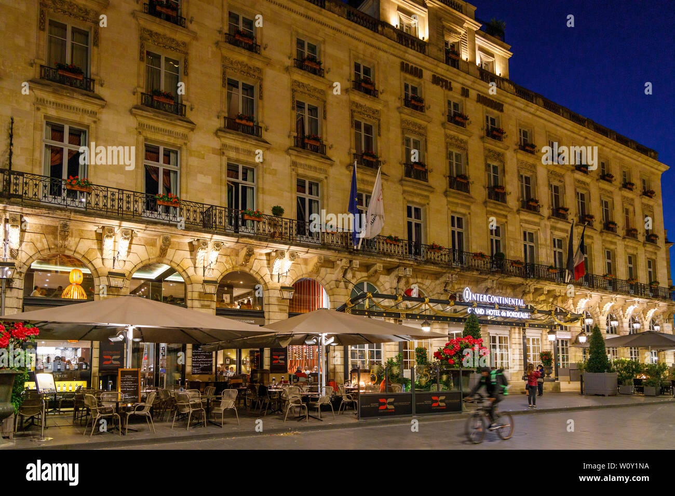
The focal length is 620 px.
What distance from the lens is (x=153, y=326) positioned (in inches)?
507

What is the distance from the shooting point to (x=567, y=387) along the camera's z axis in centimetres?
3036

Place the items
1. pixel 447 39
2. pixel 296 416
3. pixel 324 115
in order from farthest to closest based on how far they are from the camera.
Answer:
pixel 447 39 > pixel 324 115 > pixel 296 416

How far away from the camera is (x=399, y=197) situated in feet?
90.7

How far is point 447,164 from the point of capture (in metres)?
30.3

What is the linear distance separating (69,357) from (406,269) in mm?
13866

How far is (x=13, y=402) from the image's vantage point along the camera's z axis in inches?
468

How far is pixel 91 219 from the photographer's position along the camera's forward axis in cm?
1839

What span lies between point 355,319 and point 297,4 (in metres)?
14.7

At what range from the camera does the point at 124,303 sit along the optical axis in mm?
13461

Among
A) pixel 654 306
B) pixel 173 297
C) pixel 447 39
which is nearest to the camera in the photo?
pixel 173 297

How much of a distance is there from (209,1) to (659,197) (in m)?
36.3

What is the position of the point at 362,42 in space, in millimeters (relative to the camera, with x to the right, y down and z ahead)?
(1102, -9177, 27797)

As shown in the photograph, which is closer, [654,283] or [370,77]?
[370,77]

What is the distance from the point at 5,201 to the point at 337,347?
41.2ft

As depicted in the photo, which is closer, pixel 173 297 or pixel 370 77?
pixel 173 297

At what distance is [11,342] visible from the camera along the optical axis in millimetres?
11648

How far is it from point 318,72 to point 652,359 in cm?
2995

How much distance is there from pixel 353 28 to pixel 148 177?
12.0 m

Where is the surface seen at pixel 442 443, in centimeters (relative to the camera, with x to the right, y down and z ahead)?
(204, 382, 1212)

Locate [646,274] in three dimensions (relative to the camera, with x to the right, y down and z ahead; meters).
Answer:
(20.86, 1.80, 41.97)

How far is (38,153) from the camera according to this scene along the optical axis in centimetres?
1853

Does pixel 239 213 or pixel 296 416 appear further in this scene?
pixel 239 213
